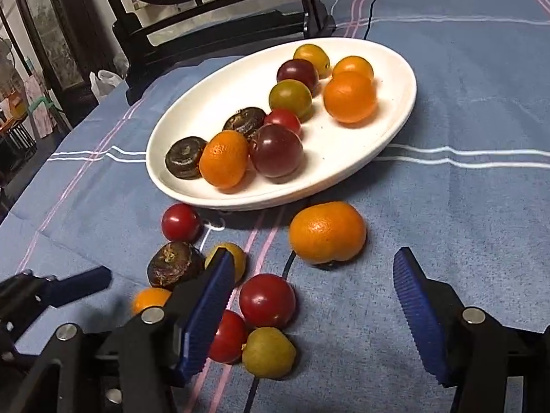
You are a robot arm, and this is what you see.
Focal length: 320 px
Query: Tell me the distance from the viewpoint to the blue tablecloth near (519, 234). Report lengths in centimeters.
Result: 15.6 centimeters
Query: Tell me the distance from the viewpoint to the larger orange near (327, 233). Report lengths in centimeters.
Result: 16.2 centimeters
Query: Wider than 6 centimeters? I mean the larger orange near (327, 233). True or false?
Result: False
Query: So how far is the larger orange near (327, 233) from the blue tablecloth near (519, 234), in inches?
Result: 4.5 inches
